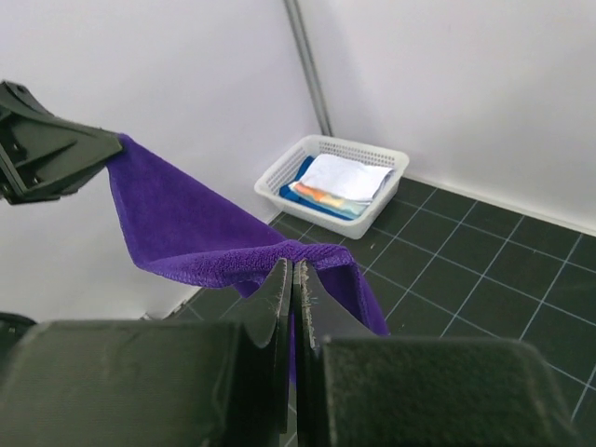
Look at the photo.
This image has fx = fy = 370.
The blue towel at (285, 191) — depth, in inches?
Around 40.4 inches.
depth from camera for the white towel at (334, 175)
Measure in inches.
Maybe 38.5 inches.
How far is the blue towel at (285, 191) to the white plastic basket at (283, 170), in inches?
It's about 2.3 inches.
